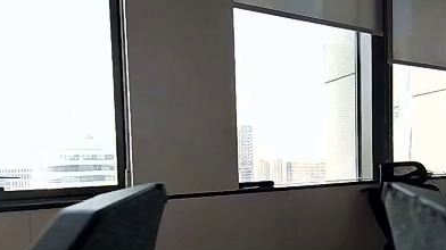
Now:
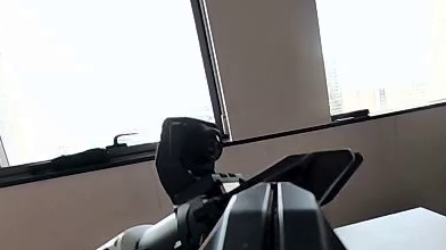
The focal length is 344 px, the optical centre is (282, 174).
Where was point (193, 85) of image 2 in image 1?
[99, 136]
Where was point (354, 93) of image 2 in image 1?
[264, 164]
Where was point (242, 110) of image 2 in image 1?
[149, 167]
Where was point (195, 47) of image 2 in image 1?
[108, 99]
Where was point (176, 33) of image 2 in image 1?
[90, 83]
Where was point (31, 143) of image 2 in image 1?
out of view
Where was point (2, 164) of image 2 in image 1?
out of view
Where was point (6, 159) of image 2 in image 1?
out of view
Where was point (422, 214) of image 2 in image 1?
out of view
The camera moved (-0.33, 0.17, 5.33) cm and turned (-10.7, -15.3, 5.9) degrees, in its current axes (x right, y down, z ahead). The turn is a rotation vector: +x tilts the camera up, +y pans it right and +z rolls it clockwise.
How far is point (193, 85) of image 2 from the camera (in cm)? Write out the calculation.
In image 1: (99, 136)
Lens distortion: small
With the camera's turn undone = (99, 136) rotated by (10.7, 15.3, -5.9) degrees = (195, 89)
Shift in y = 89 - 85 = 4 px, too small to triangulate
Depth by eye ≈ 143.1 cm
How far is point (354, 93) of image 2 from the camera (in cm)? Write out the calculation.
In image 1: (264, 164)
Lens distortion: small
With the camera's turn undone = (264, 164) rotated by (10.7, 15.3, -5.9) degrees = (353, 94)
Shift in x = 353 - 354 = -1 px, too small to triangulate
Depth by eye ≈ 161.9 cm
